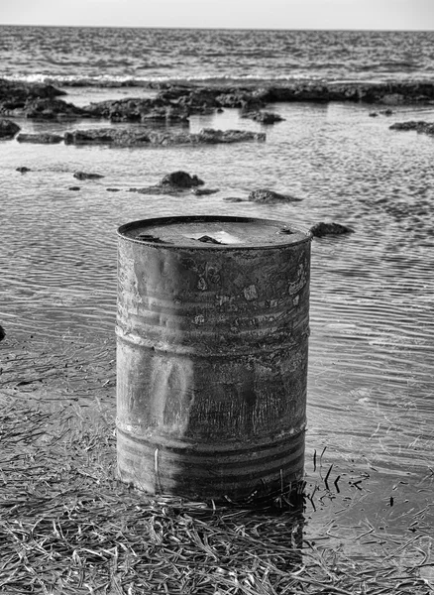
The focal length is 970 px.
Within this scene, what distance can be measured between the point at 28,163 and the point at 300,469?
12556 millimetres

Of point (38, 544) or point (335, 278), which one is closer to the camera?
point (38, 544)

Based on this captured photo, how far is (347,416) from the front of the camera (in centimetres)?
548

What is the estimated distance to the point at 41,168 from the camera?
15.6 m

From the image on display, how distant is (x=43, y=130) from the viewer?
2141cm

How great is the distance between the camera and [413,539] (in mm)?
4078

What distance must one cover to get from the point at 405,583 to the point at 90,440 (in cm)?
195

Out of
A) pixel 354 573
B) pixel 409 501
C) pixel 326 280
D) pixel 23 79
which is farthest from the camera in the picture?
pixel 23 79

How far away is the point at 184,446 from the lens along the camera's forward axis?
4.16m

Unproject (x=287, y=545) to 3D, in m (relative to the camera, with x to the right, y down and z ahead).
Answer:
(0.29, 1.03, 4.02)

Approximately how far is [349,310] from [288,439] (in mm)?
3426

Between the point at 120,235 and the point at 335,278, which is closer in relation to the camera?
the point at 120,235

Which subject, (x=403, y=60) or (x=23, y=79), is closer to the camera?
(x=23, y=79)

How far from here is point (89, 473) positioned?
4.63 metres

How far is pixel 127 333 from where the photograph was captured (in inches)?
169

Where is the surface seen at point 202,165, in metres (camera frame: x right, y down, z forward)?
(-0.24, -2.22, 16.34)

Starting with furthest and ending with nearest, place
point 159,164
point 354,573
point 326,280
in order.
point 159,164, point 326,280, point 354,573

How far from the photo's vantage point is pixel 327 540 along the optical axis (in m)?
4.08

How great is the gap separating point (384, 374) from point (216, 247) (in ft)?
8.29

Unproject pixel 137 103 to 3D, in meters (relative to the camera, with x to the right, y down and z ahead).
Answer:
(-2.17, -5.26, 26.41)

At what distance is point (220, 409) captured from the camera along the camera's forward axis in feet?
13.5

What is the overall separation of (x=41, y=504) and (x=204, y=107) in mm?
24000

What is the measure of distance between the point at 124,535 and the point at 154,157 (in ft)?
44.7
